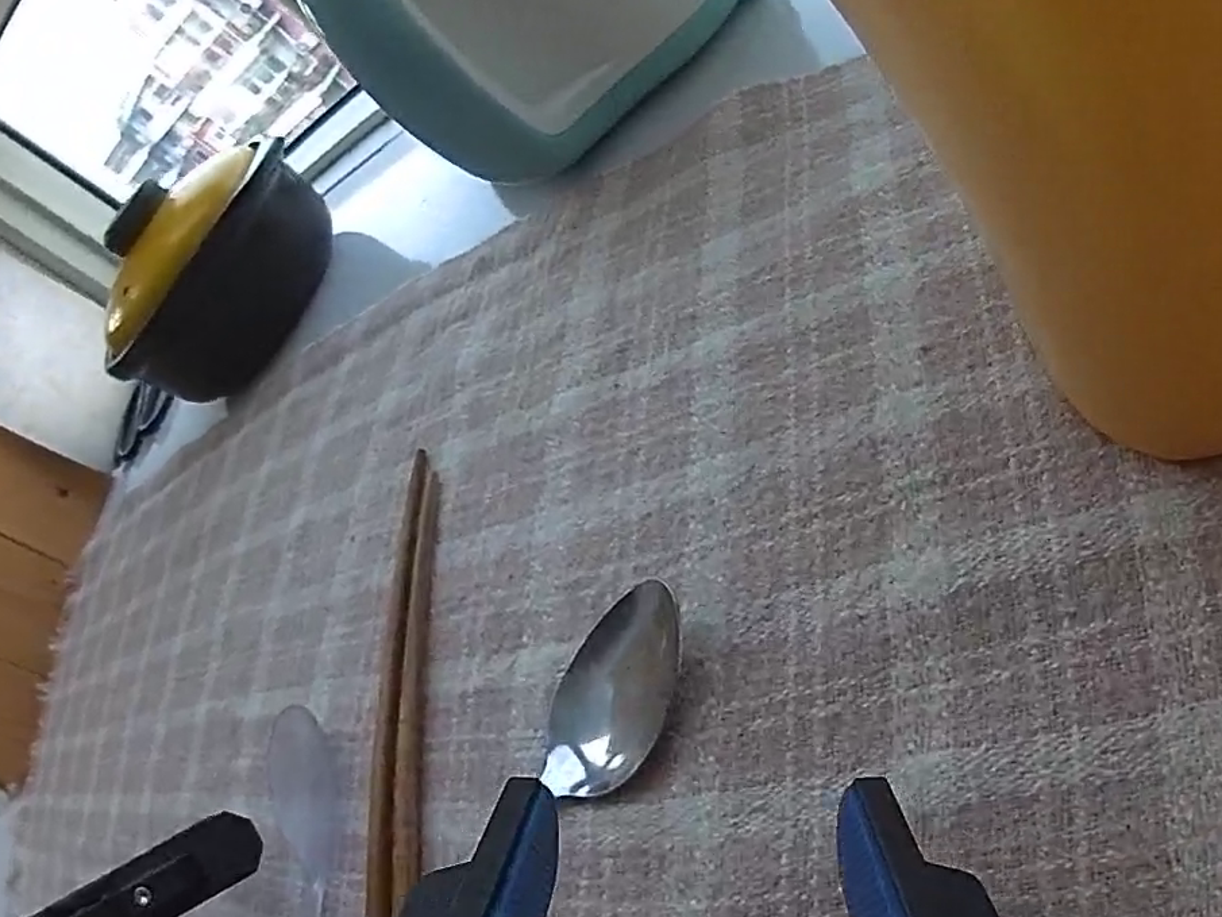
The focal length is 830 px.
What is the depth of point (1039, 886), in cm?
12.1
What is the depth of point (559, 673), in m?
0.195
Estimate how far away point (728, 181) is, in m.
0.233
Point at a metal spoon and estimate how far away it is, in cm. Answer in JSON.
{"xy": [613, 696], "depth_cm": 17.4}
